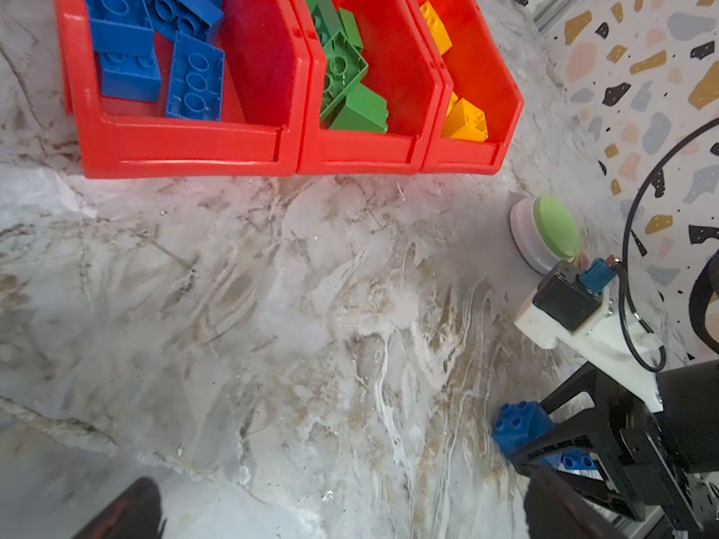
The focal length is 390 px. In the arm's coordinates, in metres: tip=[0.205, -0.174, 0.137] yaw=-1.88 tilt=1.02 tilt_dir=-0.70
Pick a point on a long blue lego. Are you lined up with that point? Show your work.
Long blue lego: pixel (182, 11)
Going straight down, the gripper lands at: (202, 491)
Error right in the image: about -0.058 m
Error up in the image: about 0.265 m
Image right, in the arm's axes = (cos(yaw), sin(yaw)) = (cos(-1.88), sin(-1.88)) = (-0.304, -0.953)
Image up, in the arm's axes = (-sin(yaw), cos(yaw)) = (0.953, -0.304)
Move = error right * image right + error up * image up = -0.058 * (-0.304, -0.953) + 0.265 * (0.953, -0.304) = (0.270, -0.025) m
New position = tip + move = (0.205, -0.174) + (0.270, -0.025) = (0.475, -0.199) m
Length of the move = sqrt(0.270^2 + (-0.025)^2) = 0.271 m
Lined up (within 0.02 m)? 0.271 >= 0.02, so no
